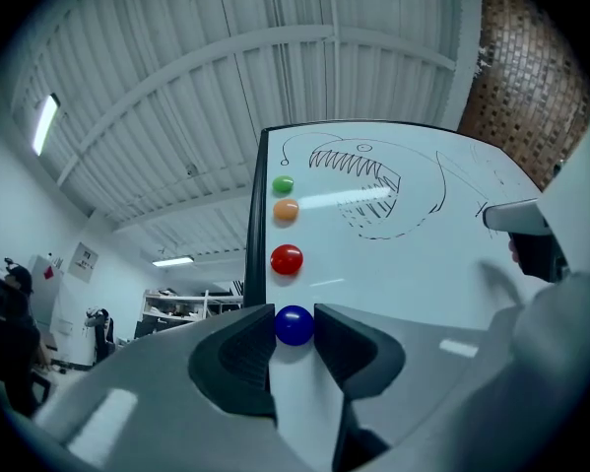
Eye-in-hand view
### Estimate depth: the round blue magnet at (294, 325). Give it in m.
The camera is 0.098 metres from the round blue magnet at (294, 325).

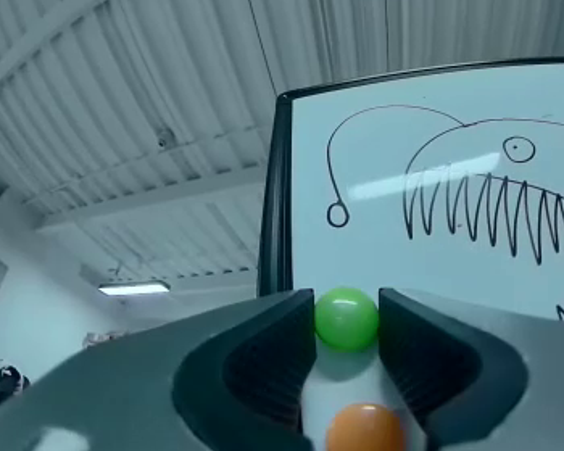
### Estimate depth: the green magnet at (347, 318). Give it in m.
The camera is 0.104 metres from the green magnet at (347, 318).

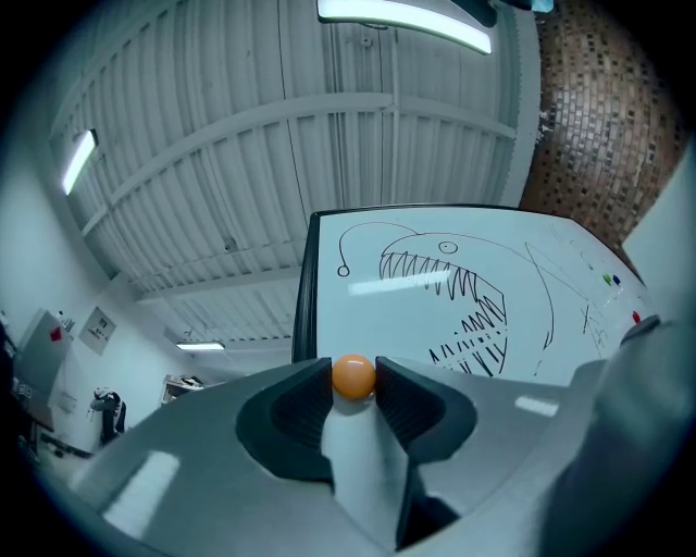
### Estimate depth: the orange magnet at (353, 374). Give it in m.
The camera is 0.099 metres from the orange magnet at (353, 374).

